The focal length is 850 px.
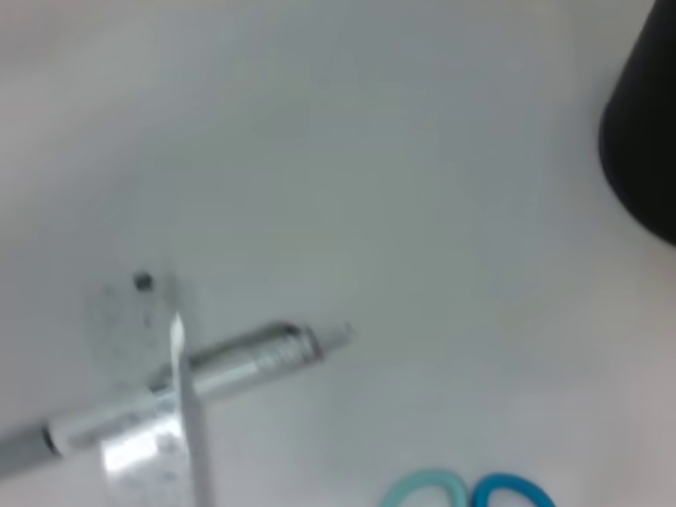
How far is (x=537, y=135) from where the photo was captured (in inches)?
11.39

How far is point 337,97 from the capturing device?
30.0 centimetres

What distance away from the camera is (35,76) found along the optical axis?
312 millimetres

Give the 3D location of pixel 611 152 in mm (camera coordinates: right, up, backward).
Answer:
(87, 32, -273)

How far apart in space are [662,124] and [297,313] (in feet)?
0.396

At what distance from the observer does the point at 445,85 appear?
0.299 meters

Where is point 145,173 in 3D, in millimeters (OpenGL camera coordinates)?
(-66, 27, -295)

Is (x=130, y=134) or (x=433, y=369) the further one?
(x=130, y=134)

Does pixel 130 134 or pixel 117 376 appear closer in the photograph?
pixel 117 376

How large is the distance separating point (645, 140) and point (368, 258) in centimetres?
9.1

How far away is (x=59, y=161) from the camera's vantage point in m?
0.299

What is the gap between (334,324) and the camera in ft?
0.887

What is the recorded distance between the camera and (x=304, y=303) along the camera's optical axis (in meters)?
0.274

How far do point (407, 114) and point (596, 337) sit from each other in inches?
3.84

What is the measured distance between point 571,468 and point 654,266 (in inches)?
2.72

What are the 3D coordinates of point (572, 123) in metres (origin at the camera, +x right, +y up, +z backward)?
(0.079, 0.044, -0.290)

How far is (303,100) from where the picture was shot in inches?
11.83

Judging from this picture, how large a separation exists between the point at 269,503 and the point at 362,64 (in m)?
0.153

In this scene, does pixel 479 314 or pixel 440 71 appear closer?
pixel 479 314

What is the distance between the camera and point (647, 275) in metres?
0.270

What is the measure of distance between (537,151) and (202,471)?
0.492 feet
